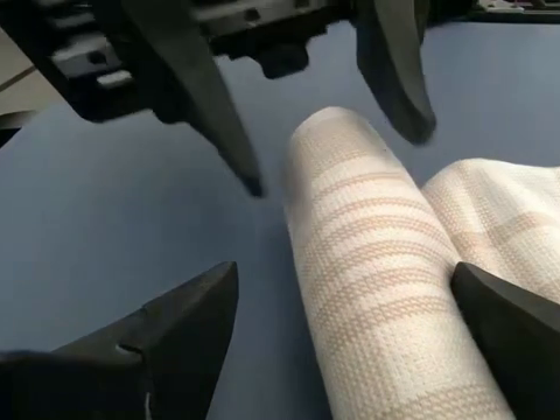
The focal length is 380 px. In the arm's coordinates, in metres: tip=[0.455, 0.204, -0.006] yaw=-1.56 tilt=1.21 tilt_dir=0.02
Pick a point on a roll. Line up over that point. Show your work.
Roll: at (370, 268)
Going straight down, the gripper lands at: (348, 276)
Gap right in the image ≈ 0.005 m
Gap up in the image ≈ -0.006 m (measured in the arm's xy plane; from this camera angle, the point appears above the landing spot)
Image right, in the arm's axes = (cos(yaw), sin(yaw)) = (cos(-1.56), sin(-1.56)) = (0.011, -1.000)
Image up, in the arm's axes = (-sin(yaw), cos(yaw)) = (1.000, 0.011)
Move = gap right · image right + gap up · image up = 0.005 · (0.011, -1.000) + (-0.006) · (1.000, 0.011) = (-0.006, -0.005) m
New position = tip + move = (0.455, 0.204) + (-0.006, -0.005) = (0.449, 0.199) m
Distance to move = √((-0.006)² + (-0.005)²) = 0.008 m
Lined up before moving (within 0.02 m)? 0.008 < 0.02, so yes
